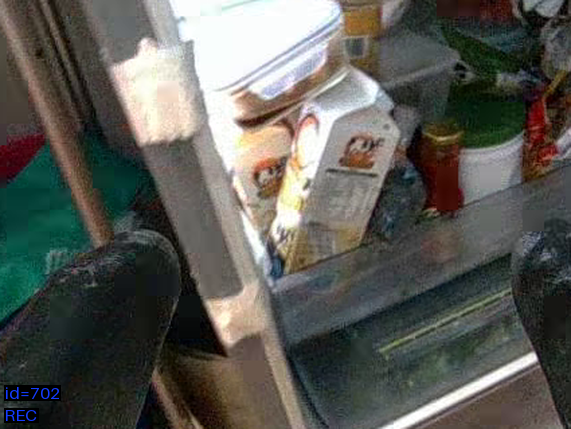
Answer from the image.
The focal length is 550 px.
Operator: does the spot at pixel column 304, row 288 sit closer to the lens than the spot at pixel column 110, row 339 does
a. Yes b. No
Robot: b.
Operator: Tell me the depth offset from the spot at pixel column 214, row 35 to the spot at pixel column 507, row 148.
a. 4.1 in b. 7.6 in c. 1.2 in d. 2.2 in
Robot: a.
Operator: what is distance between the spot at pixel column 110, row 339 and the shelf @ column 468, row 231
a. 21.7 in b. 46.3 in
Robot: a.
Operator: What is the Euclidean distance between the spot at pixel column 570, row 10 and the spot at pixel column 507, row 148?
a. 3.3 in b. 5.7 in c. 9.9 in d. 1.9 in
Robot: b.
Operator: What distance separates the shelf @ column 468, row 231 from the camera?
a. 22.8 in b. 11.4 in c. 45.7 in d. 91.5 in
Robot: a.
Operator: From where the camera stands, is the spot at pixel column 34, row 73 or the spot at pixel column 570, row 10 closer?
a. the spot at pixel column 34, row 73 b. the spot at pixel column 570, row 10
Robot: a.
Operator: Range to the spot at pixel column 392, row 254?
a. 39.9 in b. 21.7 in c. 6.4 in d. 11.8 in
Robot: b.
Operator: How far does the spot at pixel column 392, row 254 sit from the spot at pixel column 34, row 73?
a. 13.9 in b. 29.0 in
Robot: a.
